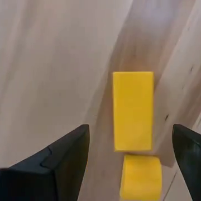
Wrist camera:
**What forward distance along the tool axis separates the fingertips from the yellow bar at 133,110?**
Around 26 millimetres

